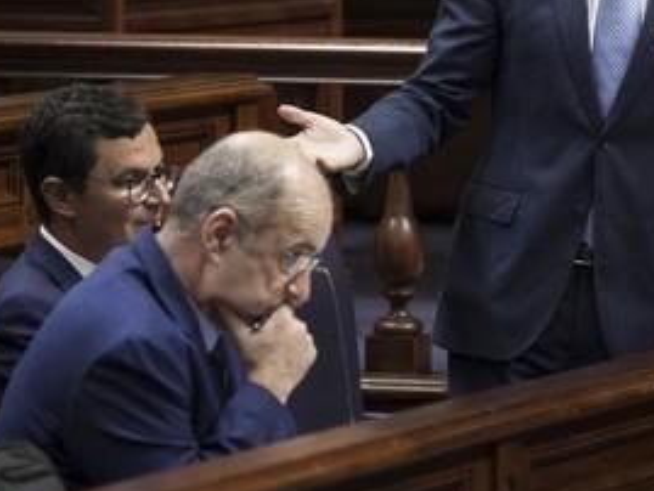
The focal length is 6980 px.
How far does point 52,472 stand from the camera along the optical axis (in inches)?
300

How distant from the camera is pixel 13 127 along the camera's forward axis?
10.2 metres

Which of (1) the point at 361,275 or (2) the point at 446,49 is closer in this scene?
(2) the point at 446,49

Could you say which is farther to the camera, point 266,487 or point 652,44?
point 652,44

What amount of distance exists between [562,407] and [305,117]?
960mm

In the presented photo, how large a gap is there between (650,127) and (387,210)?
2.93m

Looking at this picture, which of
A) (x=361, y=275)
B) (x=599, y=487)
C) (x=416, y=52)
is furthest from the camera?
(x=361, y=275)

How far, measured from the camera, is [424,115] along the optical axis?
926 centimetres

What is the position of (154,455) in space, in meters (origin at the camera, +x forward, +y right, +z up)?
(7.90, -0.20, -0.24)

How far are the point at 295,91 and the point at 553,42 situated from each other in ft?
11.1

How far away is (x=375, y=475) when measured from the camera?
748cm

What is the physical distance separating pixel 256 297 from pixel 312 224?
124 millimetres

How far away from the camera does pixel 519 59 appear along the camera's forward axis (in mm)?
9294

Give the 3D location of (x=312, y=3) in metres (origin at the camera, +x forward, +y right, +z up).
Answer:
(15.47, -0.03, 0.54)

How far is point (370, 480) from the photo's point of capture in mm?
7485

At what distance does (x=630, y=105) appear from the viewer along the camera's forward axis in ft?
30.4

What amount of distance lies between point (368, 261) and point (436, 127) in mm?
7090

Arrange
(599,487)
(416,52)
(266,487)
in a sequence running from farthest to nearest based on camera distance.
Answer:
(416,52) > (599,487) > (266,487)

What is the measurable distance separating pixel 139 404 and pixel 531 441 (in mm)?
487

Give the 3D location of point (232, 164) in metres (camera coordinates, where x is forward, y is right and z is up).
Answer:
(8.19, -0.11, 0.10)

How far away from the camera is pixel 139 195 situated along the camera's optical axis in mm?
9144

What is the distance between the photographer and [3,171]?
10.1 metres

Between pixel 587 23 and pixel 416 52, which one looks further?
pixel 416 52
